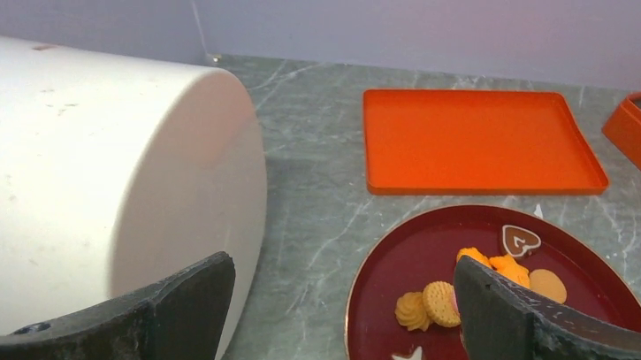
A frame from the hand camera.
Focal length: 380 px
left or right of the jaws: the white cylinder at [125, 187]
left

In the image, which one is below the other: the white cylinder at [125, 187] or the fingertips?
The fingertips

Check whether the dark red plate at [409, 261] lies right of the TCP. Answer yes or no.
Yes

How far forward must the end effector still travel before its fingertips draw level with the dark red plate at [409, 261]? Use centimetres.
15.0

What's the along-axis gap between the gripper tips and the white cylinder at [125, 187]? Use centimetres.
4.0

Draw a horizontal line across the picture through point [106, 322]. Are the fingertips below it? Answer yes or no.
No

